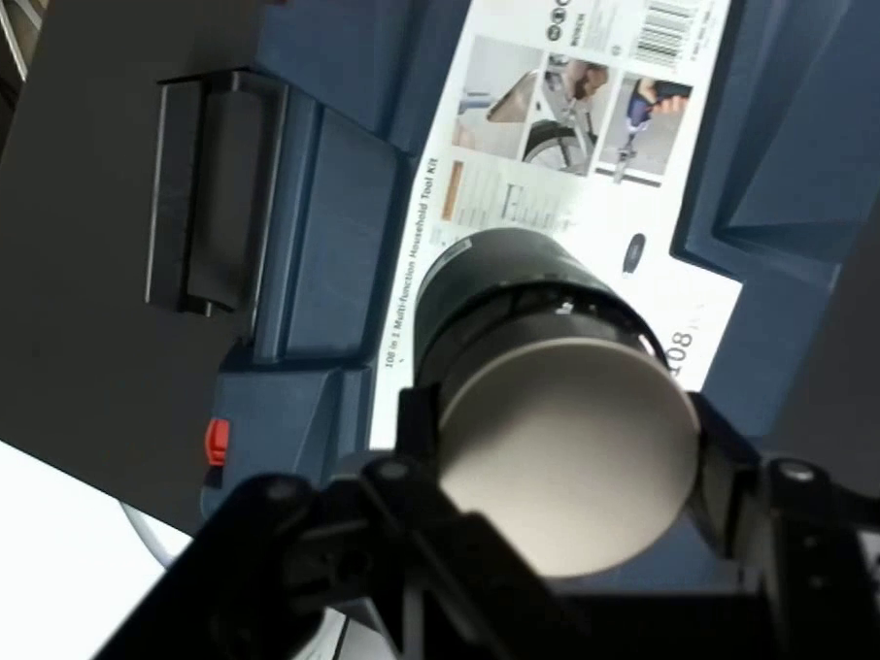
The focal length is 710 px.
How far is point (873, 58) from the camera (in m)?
0.280
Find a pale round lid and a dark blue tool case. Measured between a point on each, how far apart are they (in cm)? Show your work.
Pale round lid: at (569, 430), depth ≈ 14.5 cm
Dark blue tool case: at (829, 71), depth ≈ 28.3 cm
Offset in the image plane ≈ 18.3 cm
Depth offset = 28.3 - 14.5 = 13.8 cm
Total distance = sqrt(offset in the image plane^2 + depth offset^2) = sqrt(18.3^2 + 13.8^2) = 22.9 cm
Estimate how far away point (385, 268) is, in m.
0.335
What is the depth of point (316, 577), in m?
0.114
